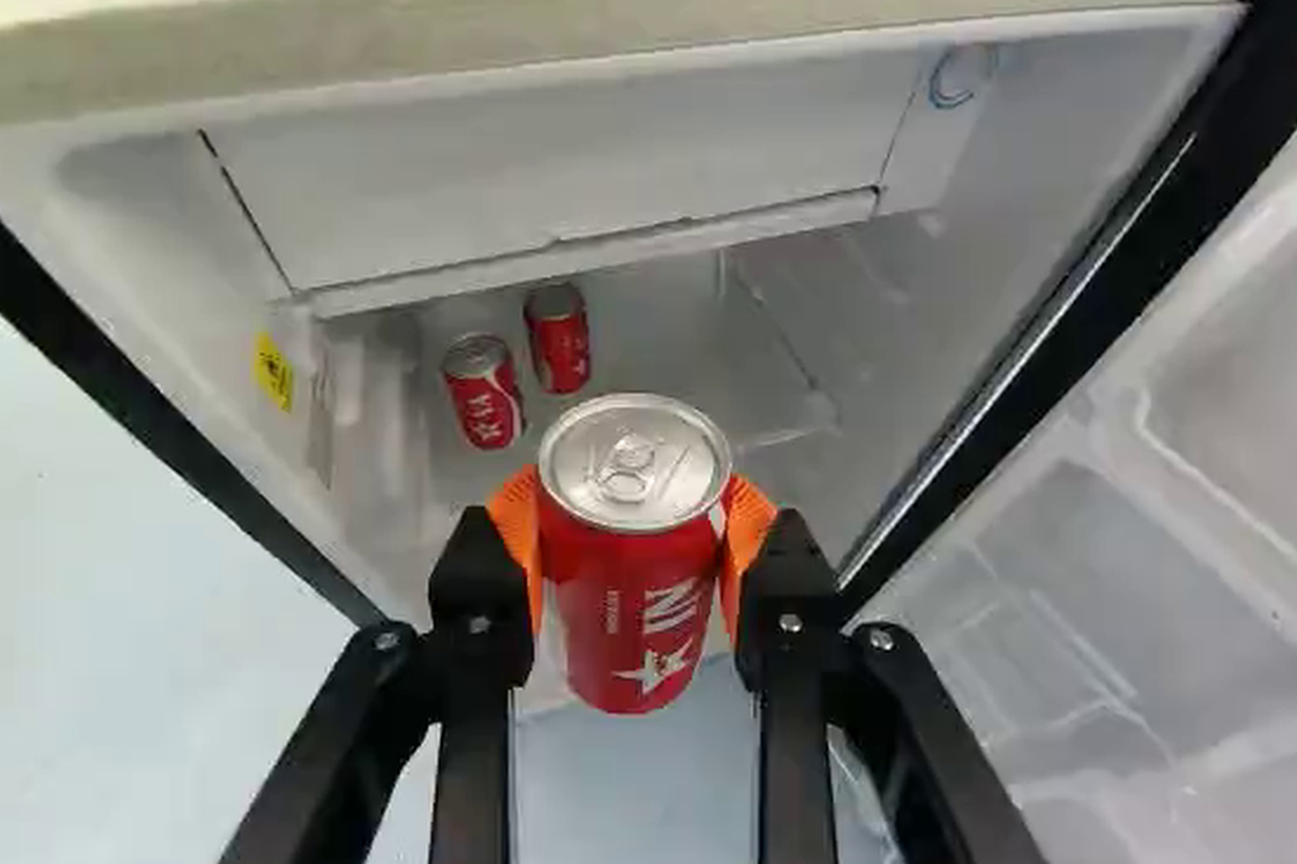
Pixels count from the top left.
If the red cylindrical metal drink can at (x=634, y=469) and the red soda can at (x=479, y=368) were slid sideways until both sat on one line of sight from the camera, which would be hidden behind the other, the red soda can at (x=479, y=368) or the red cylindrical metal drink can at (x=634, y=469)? the red soda can
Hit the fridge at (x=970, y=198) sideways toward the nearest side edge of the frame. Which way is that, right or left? right
